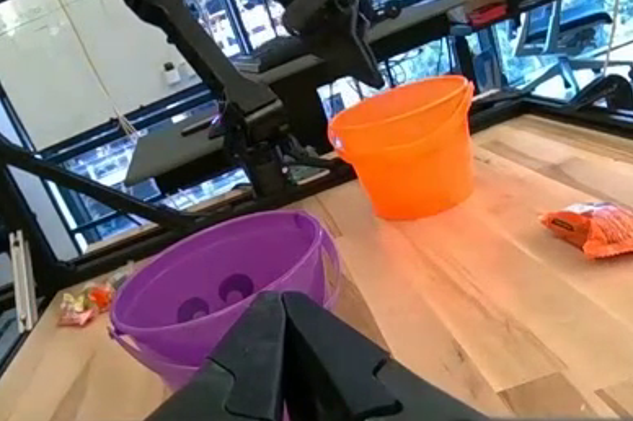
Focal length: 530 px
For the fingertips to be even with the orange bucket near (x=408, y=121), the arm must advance 41.5 cm.
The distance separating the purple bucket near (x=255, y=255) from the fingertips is 30.1 cm.
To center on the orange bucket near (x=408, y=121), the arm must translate right.
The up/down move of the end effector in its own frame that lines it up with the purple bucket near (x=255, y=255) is 11.1 cm down.
